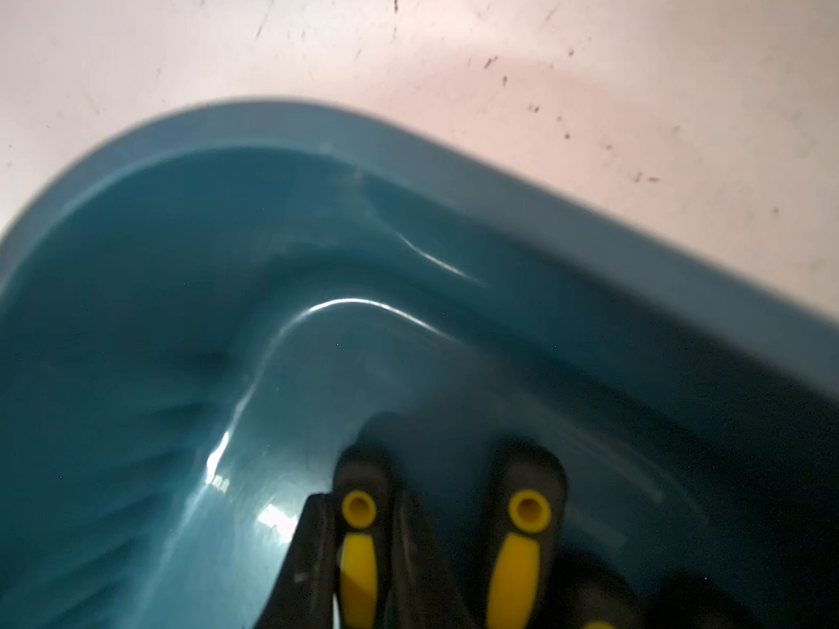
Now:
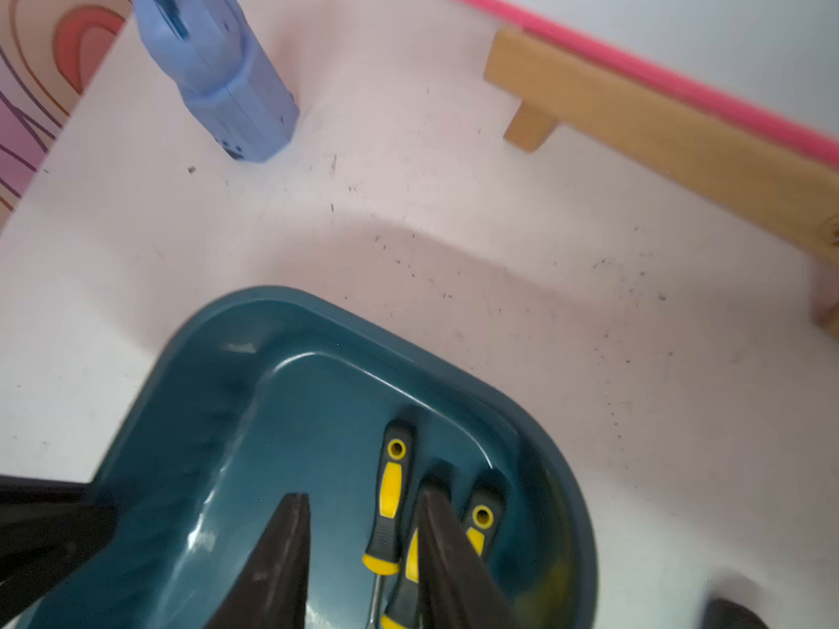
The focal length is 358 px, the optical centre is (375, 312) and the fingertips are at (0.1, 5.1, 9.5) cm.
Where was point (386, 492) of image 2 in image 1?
[504, 592]
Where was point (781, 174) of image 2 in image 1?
out of view
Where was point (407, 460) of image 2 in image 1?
[552, 536]
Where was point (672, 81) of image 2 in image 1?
out of view
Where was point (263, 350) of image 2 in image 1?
[256, 292]
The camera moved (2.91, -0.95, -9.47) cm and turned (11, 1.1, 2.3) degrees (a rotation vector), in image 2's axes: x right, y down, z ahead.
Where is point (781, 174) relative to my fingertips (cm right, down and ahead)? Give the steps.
In image 1: out of view, so can't triangulate
Depth: about 11.3 cm
Right of the camera: about 12.9 cm
Down from the camera: about -4.1 cm
From the fingertips = (right, down, depth) - fingertips = (12.9, -4.1, 11.3) - (0.1, 5.1, 9.5) = (12.8, -9.2, 1.8) cm
Would closing now pinch that exact spot? no
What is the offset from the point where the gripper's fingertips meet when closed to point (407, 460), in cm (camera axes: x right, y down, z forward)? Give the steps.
In image 1: (552, 536)
Lens distortion: small
Corrected for the turn = (552, 536) rotated by (-11, -1.1, -2.3) degrees = (582, 634)
Parallax in x = 582 - 407 = 175 px
Pixels from centre = 582 - 375 = 207 px
Depth = (focal length * move right - pixels from centre * move ahead) / parallax = (358 * 2.91 - 207 * (-9.47)) / 175 = (1041.78 - (-1960.29)) / 175 = 3002.07 / 175 = 17.2 cm
Right of the camera: about 1.5 cm
Down from the camera: about 6.6 cm
From the fingertips = (right, down, depth) - fingertips = (1.5, 6.6, 17.2) - (0.1, 5.1, 9.5) = (1.4, 1.5, 7.7) cm
Would closing now pinch that exact spot? no
